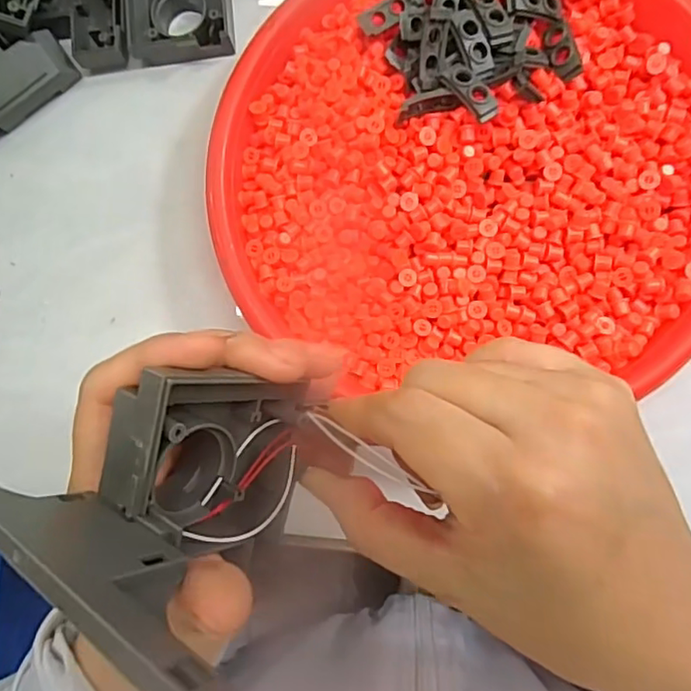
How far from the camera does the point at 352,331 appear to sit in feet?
0.977

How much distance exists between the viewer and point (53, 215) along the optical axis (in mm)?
328

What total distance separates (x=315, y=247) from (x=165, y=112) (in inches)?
5.02

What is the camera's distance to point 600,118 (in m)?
0.299

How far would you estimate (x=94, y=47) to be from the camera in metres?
0.330

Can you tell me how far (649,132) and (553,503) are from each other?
0.755ft

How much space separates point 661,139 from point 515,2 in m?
0.098

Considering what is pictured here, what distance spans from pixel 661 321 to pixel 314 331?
0.534 ft

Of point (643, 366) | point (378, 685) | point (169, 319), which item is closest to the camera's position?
point (378, 685)

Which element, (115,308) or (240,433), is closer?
(240,433)

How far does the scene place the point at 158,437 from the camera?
14.9 cm

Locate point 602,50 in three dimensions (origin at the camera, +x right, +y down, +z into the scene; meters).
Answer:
(0.128, -0.148, 0.304)

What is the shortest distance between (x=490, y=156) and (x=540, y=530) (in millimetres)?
214

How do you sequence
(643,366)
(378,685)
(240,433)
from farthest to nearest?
(643,366) → (378,685) → (240,433)

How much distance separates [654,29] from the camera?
300 millimetres

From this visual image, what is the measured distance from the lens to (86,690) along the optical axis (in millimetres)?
204

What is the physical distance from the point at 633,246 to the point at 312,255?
6.07 inches

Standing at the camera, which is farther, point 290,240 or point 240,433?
point 290,240

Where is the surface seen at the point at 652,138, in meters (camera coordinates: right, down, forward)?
(0.146, -0.099, 0.293)

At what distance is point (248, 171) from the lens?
30.6 cm

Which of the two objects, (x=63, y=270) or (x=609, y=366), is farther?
(x=63, y=270)

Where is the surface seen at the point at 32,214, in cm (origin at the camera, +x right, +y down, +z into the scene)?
(-18.3, -7.7, 32.8)

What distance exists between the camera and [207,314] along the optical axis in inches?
12.00
